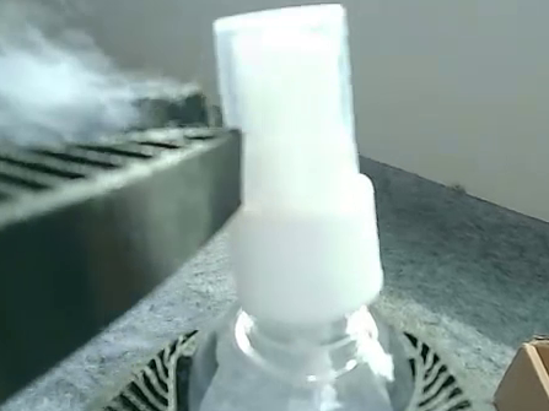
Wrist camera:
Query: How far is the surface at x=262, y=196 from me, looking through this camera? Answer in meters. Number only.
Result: 0.077
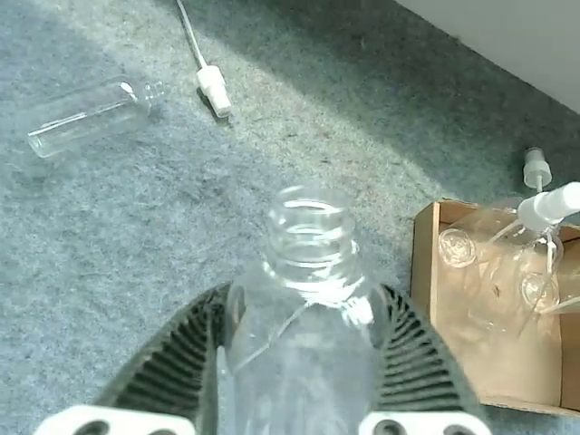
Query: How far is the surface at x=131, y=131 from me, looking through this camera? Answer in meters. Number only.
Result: 0.355
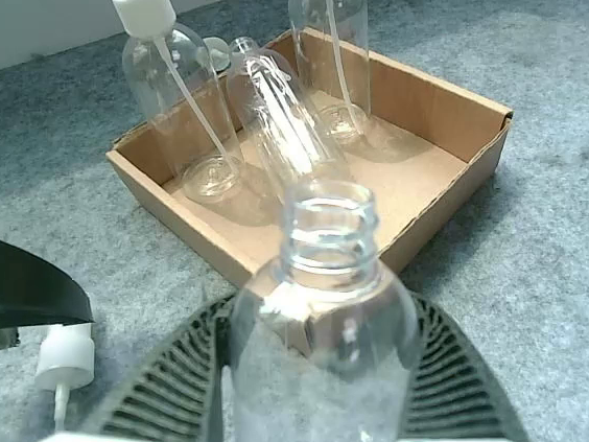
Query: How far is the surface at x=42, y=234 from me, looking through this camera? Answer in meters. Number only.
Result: 0.283
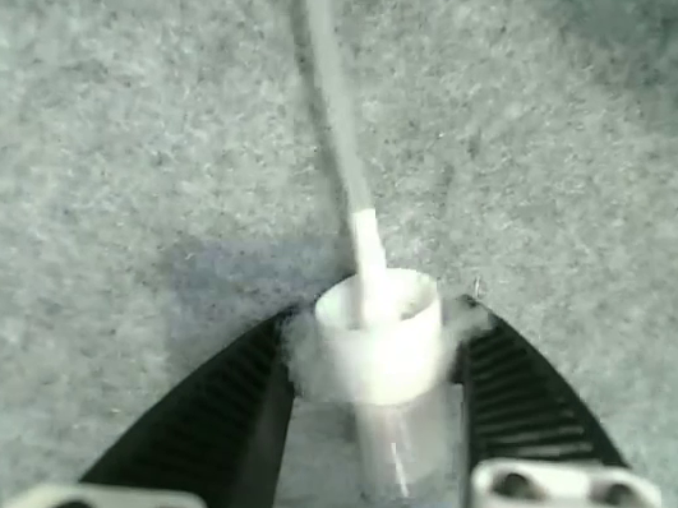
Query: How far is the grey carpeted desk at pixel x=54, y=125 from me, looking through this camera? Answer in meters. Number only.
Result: 0.102
